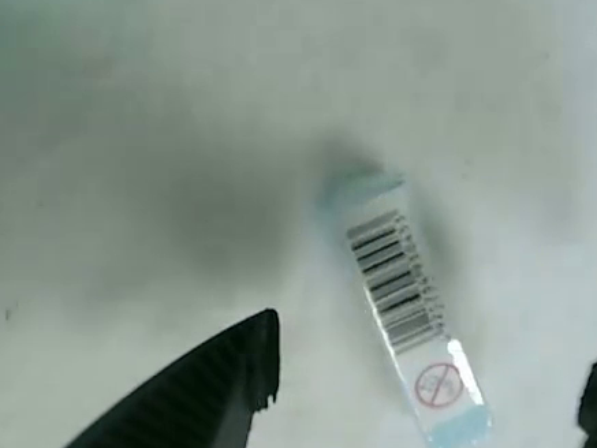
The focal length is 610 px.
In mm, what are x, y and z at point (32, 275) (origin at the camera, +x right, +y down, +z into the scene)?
(-59, 11, 138)

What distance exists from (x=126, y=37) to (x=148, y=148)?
0.023m

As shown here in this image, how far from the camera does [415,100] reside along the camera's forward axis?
14.0cm

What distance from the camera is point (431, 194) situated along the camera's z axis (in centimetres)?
14.6

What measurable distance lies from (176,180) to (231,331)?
0.038 metres

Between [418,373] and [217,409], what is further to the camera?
[418,373]

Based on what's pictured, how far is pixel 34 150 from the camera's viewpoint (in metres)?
0.132

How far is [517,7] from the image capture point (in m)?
0.138

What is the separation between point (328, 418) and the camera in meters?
0.159

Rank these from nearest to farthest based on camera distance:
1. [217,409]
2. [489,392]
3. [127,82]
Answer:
[217,409], [127,82], [489,392]

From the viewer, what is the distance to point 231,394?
10.4 cm

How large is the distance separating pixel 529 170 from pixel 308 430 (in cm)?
8.6

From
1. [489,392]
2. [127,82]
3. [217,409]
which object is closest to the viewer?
[217,409]

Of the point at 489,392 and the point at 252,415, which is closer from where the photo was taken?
the point at 252,415

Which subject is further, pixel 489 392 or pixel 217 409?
pixel 489 392

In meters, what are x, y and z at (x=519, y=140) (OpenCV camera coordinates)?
(0.053, -0.020, 0.146)

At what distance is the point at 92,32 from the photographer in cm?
12.7

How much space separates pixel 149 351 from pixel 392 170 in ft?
0.235

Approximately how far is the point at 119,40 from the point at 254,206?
1.78 inches

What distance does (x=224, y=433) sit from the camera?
99mm

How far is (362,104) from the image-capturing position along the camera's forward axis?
0.139 m

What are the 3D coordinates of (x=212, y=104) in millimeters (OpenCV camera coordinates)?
(-19, -26, 134)
